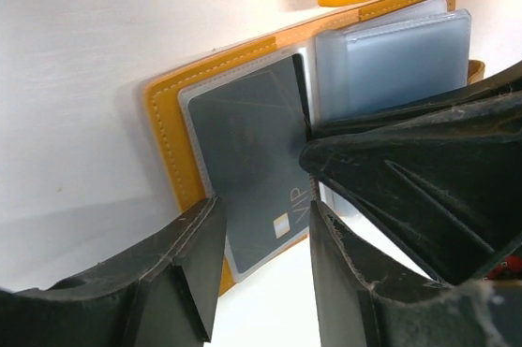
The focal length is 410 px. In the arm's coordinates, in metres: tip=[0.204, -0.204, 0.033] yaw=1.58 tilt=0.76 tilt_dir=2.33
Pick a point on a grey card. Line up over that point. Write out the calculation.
Grey card: at (246, 119)
Spot straight below the gripper: (236, 185)
Error right in the image ≈ 0.006 m
Error up in the image ≈ 0.027 m
Image right, in the arm's axes = (cos(yaw), sin(yaw)) = (cos(1.58), sin(1.58)) = (-0.009, 1.000)
Image up, in the arm's axes = (-sin(yaw), cos(yaw)) = (-1.000, -0.009)
Move = error right × image right + error up × image up = 0.006 × (-0.009, 1.000) + 0.027 × (-1.000, -0.009) = (-0.027, 0.006) m
Target = tip + move = (0.204, -0.204) + (-0.027, 0.006) = (0.177, -0.198) m
Length of the move = √((-0.027)² + 0.006²) = 0.028 m
Lined up already (within 0.02 m)? 0.028 ≥ 0.02, so no
